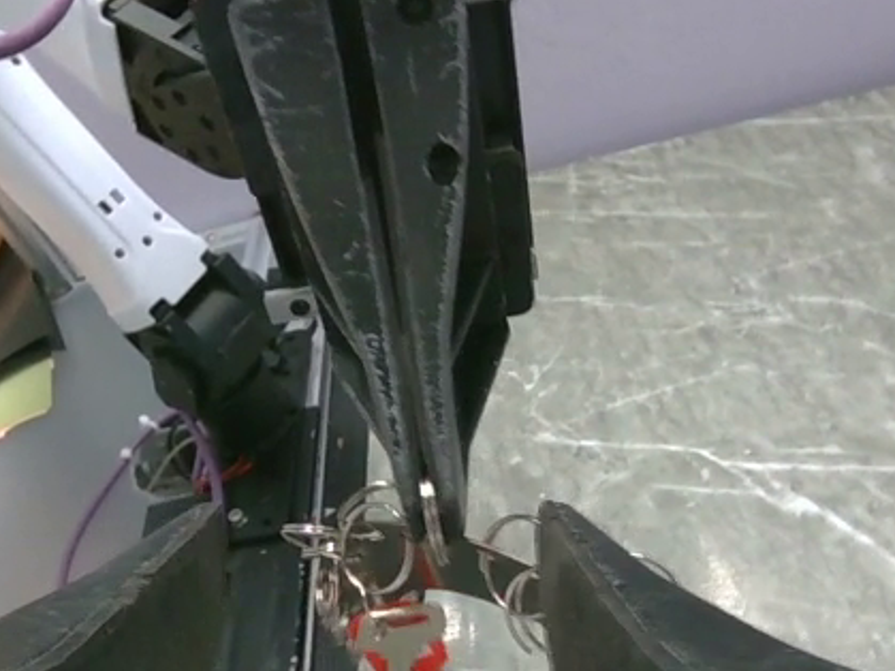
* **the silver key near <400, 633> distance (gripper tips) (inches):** 2
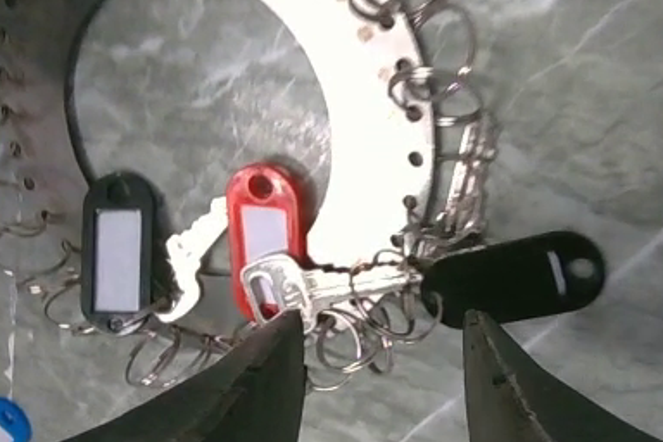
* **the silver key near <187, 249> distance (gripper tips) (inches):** 3
